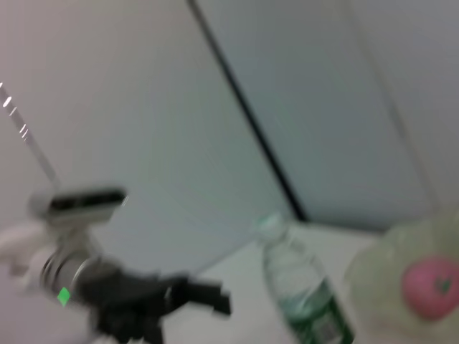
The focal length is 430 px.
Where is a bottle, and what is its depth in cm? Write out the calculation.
Location: (301, 294)
Endpoints: (272, 299), (325, 273)
Apparent size = sqrt((325 - 272)**2 + (299 - 273)**2) = 59 px
Physical size ~ 5.8 cm
Distance = focal length * physical size / apparent size = 430 * 5.8 / 59 = 42.3 cm
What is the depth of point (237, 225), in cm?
92.6
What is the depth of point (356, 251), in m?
0.675
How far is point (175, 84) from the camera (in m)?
0.859
